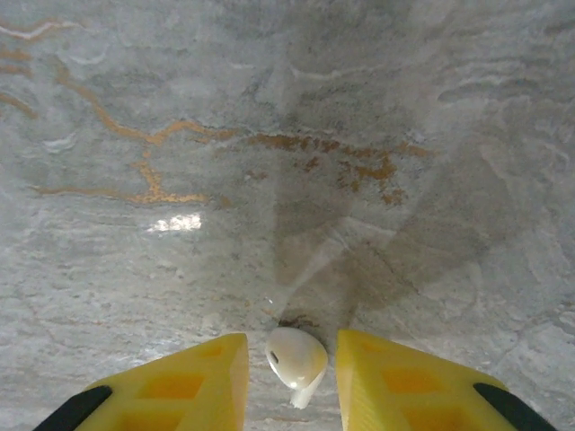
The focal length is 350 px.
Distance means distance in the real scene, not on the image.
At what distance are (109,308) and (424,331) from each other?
0.089m

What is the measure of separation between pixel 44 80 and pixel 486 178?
0.093 m

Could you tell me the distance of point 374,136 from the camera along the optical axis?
0.070 m

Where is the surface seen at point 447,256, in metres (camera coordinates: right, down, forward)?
(0.037, 0.010, 0.082)

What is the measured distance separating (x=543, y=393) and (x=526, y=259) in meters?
0.051

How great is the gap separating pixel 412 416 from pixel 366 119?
0.176 ft

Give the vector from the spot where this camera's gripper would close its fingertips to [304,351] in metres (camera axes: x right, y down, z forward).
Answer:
(0.003, 0.001, 0.001)

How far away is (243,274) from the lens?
9.0 centimetres

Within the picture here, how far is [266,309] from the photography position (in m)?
0.096

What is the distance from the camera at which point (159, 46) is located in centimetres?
6.6

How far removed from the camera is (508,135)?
68 millimetres

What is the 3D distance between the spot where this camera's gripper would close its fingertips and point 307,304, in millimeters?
12

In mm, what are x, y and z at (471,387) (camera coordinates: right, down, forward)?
(32, 31, 62)

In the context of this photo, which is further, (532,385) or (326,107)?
(532,385)

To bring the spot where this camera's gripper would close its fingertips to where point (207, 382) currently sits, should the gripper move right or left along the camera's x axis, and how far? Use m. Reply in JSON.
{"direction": "left", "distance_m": 0.016}

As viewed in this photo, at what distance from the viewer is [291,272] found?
89 millimetres

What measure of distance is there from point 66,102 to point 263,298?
6.4 cm

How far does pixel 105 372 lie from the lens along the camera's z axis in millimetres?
116

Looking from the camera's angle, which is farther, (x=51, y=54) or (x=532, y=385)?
(x=532, y=385)

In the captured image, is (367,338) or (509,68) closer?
(509,68)

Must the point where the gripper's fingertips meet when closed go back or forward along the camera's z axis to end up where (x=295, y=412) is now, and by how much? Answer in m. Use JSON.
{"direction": "forward", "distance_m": 0.024}

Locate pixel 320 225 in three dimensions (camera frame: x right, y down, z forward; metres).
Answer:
(0.007, 0.002, 0.081)

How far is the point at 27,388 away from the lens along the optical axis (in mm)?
125

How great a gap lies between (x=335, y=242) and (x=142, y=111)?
0.168 feet

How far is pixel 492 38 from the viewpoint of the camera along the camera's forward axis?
0.197 feet
